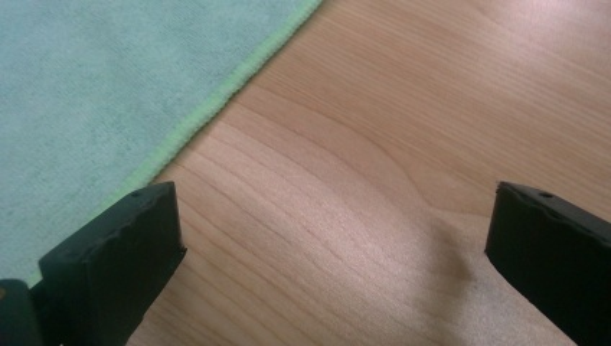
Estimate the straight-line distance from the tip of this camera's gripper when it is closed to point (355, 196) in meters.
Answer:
0.011

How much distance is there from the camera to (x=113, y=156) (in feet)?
0.399

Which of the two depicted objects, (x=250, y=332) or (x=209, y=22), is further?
(x=209, y=22)

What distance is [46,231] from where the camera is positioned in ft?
0.359

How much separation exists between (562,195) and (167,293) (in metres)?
0.145

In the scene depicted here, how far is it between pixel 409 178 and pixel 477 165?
28 mm

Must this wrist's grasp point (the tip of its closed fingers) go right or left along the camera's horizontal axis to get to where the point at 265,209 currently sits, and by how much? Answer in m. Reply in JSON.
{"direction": "left", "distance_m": 0.023}

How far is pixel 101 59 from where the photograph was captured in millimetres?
142

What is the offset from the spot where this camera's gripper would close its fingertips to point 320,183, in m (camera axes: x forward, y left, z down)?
(0.005, 0.003, -0.002)

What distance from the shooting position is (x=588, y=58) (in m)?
0.143

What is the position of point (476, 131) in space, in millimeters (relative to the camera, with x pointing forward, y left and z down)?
(127, -70, -17)

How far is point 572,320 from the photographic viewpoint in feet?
0.204

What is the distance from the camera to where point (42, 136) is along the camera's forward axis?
4.94 inches

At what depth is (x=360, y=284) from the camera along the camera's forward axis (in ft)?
0.339

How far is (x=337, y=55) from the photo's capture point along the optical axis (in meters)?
0.143

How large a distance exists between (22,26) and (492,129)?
221mm

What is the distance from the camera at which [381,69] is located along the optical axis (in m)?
0.140

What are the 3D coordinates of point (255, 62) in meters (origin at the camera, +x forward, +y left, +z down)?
(0.141, 0.022, -0.050)

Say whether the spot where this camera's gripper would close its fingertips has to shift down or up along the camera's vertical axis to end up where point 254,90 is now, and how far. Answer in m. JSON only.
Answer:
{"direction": "up", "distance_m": 0.042}

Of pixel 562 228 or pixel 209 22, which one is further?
pixel 209 22

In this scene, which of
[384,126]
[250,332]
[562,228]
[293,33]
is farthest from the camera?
[293,33]

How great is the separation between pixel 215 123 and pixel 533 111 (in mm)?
134

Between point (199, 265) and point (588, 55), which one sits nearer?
point (199, 265)

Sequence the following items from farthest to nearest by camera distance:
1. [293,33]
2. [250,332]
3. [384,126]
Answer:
1. [293,33]
2. [384,126]
3. [250,332]

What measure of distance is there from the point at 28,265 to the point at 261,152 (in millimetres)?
88

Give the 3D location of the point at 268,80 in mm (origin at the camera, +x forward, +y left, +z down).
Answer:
(138, 16, -41)

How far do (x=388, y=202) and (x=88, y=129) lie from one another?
0.403 ft
